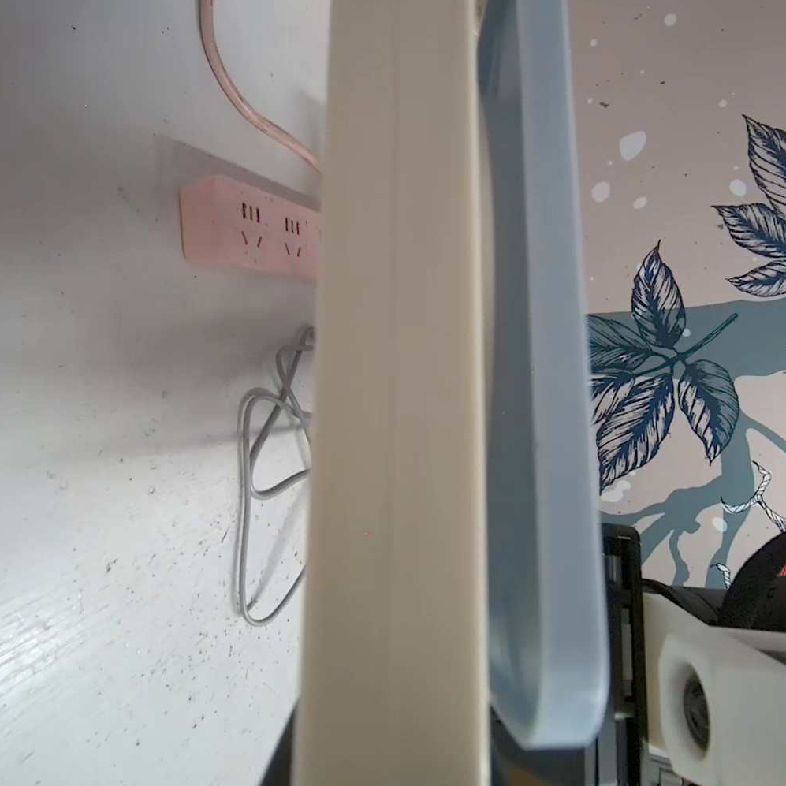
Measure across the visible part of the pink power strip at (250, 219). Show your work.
Real size: about 4.6 cm
Endpoints: (244, 268), (255, 187)
Size in pixels = sqrt((255 - 244)^2 + (268 - 187)^2) = 82 px
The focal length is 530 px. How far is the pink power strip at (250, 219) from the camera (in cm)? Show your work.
Distance from the camera = focal length * real size / size in pixels = 530 * 4.6 / 82 = 29.7 cm
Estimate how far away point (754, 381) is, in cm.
68.4
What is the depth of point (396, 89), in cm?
6.3
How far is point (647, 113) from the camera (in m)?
0.68
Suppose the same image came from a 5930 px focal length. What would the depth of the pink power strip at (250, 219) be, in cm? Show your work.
Distance from the camera = focal length * real size / size in pixels = 5930 * 4.6 / 82 = 332.7 cm
